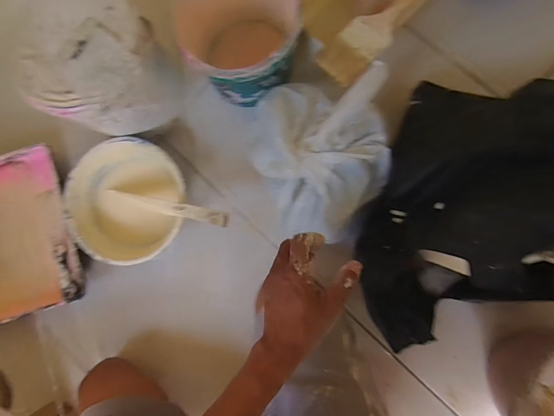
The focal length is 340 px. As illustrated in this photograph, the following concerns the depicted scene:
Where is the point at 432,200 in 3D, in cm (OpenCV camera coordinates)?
(18.7, -0.9, 43.3)

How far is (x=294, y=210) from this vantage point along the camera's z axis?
50.1 cm

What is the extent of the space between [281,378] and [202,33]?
510 mm

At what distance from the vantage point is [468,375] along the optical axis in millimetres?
557

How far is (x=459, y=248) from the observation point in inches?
15.92

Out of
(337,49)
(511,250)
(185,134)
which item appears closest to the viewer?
(511,250)

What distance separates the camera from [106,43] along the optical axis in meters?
0.378

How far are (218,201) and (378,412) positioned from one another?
1.232 feet

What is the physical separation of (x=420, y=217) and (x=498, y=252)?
9.0cm

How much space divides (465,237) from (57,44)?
21.08 inches

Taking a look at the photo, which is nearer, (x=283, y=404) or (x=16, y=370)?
(x=283, y=404)

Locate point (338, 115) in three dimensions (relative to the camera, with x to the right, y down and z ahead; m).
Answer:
(0.075, -0.115, 0.432)

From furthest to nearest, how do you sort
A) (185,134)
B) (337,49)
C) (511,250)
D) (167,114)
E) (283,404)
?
(185,134) → (167,114) → (337,49) → (283,404) → (511,250)

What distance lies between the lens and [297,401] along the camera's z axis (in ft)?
1.296

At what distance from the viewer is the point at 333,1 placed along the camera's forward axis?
21.68 inches

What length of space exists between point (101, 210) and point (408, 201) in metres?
0.490

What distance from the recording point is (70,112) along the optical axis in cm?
41.3

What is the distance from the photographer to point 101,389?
18.98 inches

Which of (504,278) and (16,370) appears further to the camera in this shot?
(16,370)

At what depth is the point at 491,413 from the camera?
54.6 cm

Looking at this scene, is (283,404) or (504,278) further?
(283,404)

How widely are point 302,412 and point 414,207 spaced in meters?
0.279

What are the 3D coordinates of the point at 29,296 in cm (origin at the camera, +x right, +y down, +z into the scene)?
(-48.0, 17.1, 61.4)
